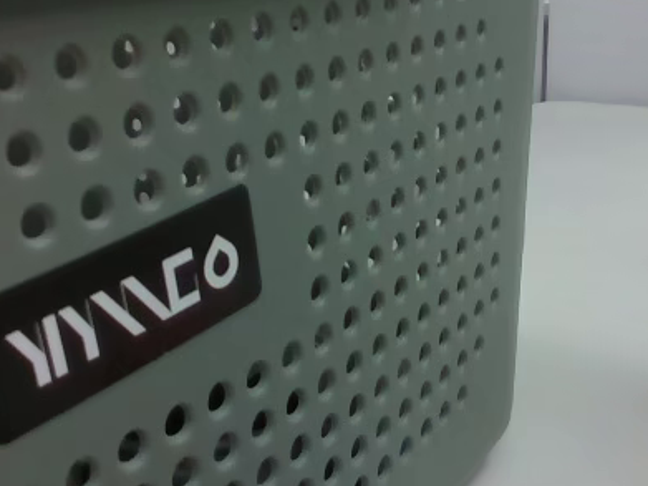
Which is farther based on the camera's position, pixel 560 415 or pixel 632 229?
pixel 632 229

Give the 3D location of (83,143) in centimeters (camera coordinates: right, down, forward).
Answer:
(-3.5, -1.4, 14.7)

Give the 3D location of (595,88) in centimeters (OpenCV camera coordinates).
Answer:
(21.3, -12.1, 80.1)

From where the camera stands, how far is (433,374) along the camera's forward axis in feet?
0.805

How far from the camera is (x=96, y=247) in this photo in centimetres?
15.1

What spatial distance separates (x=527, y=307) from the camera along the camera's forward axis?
0.414m

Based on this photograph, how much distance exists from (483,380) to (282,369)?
0.319ft

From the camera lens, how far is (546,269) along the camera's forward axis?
1.492ft

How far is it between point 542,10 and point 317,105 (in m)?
0.672

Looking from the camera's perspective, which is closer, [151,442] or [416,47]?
[151,442]

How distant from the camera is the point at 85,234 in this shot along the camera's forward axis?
149mm

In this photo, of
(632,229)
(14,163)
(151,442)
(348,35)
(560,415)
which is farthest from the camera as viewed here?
(632,229)

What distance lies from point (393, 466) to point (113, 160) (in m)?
0.116

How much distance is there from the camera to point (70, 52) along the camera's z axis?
142 millimetres

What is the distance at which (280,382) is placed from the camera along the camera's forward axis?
0.633ft

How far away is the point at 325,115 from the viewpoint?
19.2cm

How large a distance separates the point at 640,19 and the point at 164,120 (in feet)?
2.223

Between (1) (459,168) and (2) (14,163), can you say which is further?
(1) (459,168)

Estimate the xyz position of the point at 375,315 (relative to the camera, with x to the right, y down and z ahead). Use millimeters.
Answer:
(11, 16, 218)

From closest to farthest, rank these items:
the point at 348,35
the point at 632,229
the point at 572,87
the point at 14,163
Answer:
the point at 14,163 → the point at 348,35 → the point at 632,229 → the point at 572,87

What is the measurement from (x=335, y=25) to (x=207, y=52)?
0.115 ft

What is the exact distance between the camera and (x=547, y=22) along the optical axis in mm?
807
